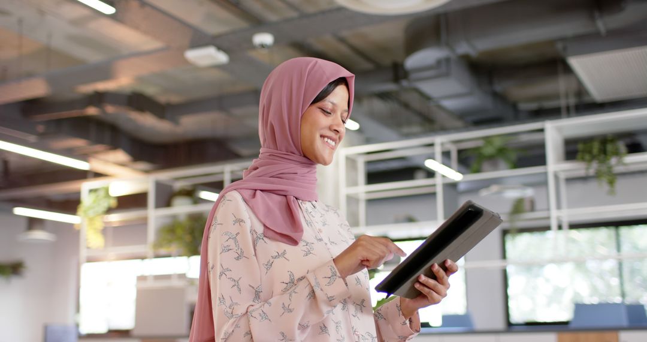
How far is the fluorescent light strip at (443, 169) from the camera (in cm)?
670.7
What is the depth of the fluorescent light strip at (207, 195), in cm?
804.7
